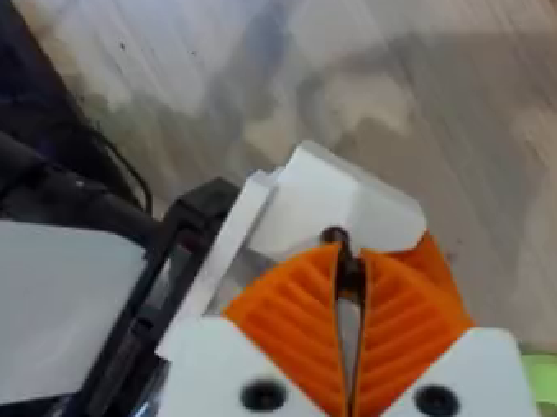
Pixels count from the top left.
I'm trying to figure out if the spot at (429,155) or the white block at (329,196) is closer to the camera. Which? the white block at (329,196)
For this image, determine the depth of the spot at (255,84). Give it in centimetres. ~38.8 centimetres
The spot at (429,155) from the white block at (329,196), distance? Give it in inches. ~7.3 inches
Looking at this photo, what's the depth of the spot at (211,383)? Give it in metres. ~0.120 metres
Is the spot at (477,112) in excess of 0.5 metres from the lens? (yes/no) no
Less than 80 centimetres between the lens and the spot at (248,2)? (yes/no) yes
